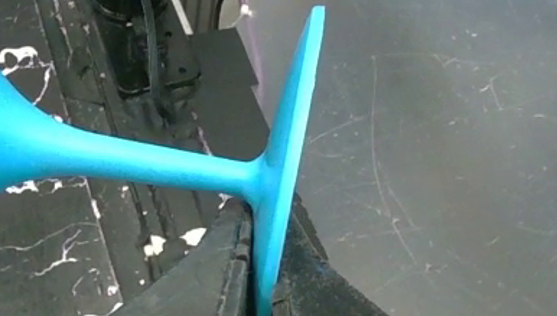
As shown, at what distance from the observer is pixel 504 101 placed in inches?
22.55

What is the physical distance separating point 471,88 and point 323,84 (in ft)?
0.459

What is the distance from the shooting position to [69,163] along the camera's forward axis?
0.127 meters

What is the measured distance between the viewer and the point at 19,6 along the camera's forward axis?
53.0 centimetres

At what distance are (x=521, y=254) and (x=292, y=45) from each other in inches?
10.26

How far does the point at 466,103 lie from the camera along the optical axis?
56.4 cm

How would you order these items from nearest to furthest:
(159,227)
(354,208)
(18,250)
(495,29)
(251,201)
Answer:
(251,201) < (18,250) < (159,227) < (354,208) < (495,29)

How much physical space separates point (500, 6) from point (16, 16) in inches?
18.29

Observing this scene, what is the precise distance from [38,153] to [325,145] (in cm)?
39.9

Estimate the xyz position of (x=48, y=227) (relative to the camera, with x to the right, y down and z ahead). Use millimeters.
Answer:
(-163, 49, 439)

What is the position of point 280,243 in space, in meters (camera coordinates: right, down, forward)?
(0.000, 0.014, 0.102)

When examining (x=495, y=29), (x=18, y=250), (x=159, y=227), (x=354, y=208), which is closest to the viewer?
(x=18, y=250)

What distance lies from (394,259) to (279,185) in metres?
0.386

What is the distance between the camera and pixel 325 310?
83 mm

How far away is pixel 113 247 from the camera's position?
0.444 m

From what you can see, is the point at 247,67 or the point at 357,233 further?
the point at 247,67

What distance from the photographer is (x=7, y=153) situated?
4.86 inches

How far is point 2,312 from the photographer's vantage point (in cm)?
40.6

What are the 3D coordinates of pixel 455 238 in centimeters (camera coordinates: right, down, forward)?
(13.8, 6.3, 49.3)

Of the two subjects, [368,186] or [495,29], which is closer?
[368,186]

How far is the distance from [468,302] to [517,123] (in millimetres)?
183

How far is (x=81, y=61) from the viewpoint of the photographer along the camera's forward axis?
513 millimetres

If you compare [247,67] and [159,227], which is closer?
[159,227]
